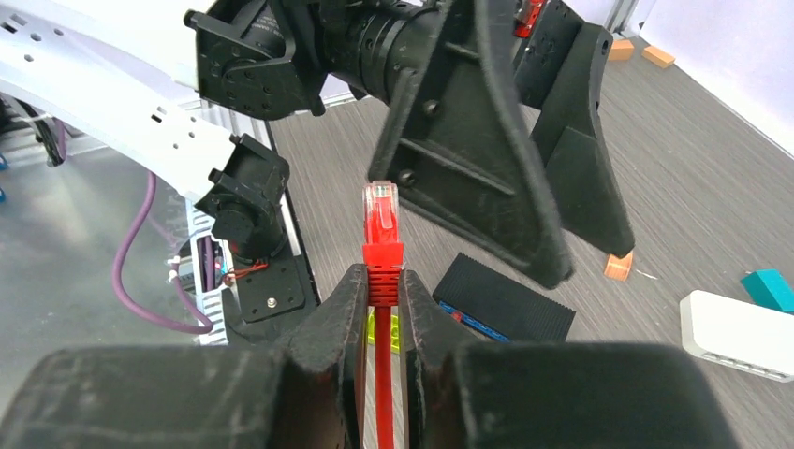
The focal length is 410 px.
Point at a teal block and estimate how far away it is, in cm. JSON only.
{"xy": [765, 284], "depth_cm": 44.5}
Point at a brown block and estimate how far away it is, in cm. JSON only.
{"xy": [654, 55], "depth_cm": 71.4}
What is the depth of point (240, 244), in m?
0.431
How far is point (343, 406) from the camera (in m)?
0.068
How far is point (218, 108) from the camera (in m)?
0.644
